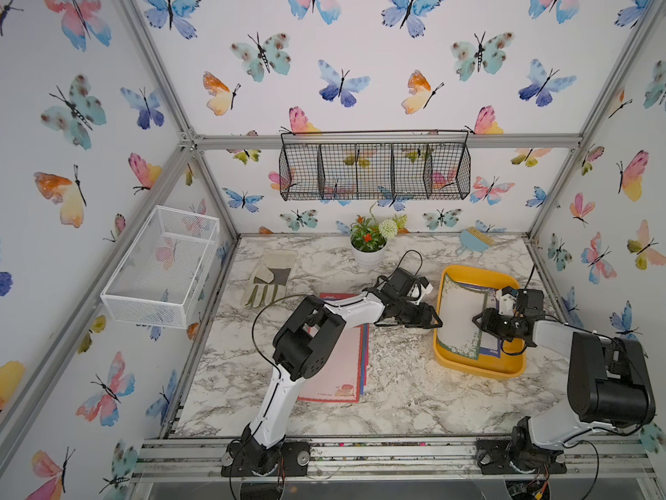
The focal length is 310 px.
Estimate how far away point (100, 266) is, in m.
0.630
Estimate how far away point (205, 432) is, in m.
0.795
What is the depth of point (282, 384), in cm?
58.5
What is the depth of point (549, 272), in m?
1.175
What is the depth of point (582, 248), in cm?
98.5
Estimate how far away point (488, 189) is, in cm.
112.4
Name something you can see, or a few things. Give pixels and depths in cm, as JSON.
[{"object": "aluminium base rail", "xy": [187, 457], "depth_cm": 76.4}, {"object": "beige work glove", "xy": [266, 285], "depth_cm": 107.3}, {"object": "potted flower plant", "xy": [369, 237], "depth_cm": 101.7}, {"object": "blue dustpan brush", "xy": [472, 240], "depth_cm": 121.8}]
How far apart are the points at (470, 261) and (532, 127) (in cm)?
46.9
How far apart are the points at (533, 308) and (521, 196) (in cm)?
54.0
